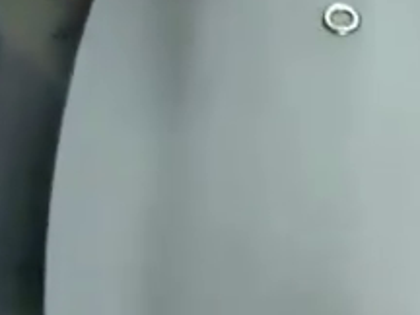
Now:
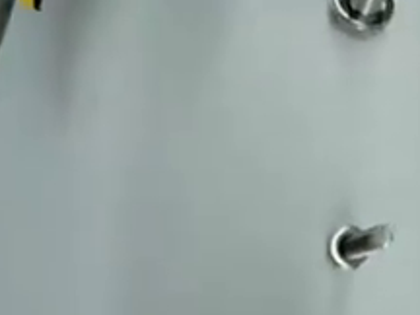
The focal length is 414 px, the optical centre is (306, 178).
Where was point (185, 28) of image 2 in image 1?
[324, 15]
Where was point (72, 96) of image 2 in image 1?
[187, 94]
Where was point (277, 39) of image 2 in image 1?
out of view
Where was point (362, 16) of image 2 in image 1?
out of view
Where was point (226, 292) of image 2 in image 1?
out of view
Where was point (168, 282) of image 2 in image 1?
out of view
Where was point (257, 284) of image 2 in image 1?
out of view
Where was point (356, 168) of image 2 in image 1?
out of view
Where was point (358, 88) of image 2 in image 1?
out of view
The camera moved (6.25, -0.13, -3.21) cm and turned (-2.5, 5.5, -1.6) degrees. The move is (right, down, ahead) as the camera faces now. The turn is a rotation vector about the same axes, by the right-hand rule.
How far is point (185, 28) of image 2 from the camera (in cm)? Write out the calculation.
Match in image 1: (324, 15)
Lens distortion: too large to triangulate
Depth ≈ 22.1 cm
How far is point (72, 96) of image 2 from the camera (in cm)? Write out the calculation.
Match in image 1: (187, 94)
Lens distortion: too large to triangulate
Depth ≈ 20.5 cm
